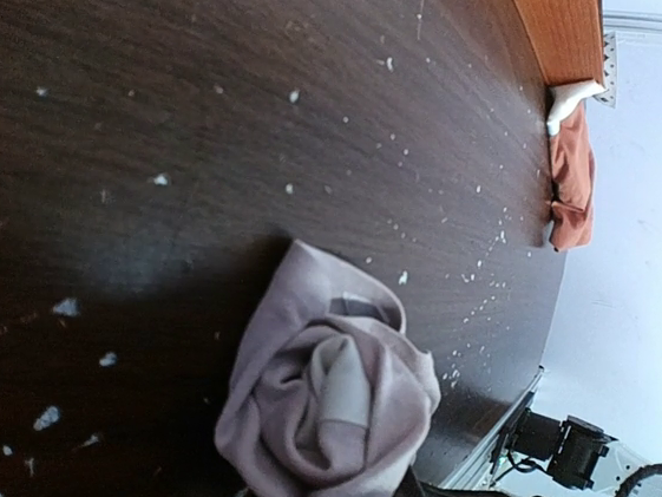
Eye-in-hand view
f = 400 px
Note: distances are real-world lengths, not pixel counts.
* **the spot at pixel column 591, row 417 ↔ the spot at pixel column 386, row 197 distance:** 77.4cm
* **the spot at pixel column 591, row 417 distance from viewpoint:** 60.9cm
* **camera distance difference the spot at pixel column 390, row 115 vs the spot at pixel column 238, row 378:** 3.3cm
